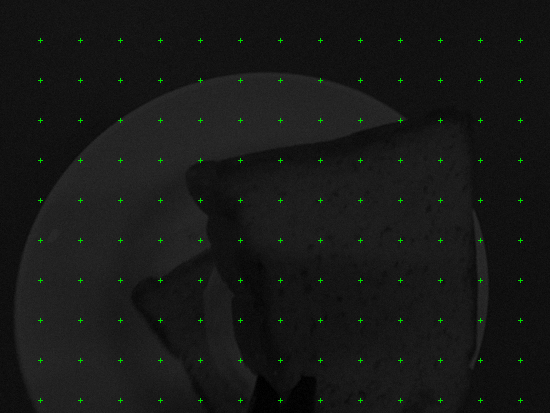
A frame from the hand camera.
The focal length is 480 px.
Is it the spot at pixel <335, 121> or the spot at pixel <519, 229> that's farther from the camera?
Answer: The spot at pixel <519, 229> is farther.
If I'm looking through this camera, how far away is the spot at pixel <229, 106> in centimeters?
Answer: 21.6 cm from the camera.
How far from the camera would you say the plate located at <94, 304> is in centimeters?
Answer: The plate located at <94, 304> sits about 22.5 cm away.
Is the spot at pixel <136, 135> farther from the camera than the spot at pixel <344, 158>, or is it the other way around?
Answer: The farther one is the spot at pixel <136, 135>.
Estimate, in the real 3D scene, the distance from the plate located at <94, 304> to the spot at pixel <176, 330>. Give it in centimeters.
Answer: Roughly 3.9 cm.
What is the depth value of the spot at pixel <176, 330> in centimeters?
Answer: Around 23.1 cm.
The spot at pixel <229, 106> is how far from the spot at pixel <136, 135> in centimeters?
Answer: roughly 4.1 cm
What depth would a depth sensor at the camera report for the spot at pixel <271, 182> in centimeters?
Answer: Estimated at 14.3 cm.
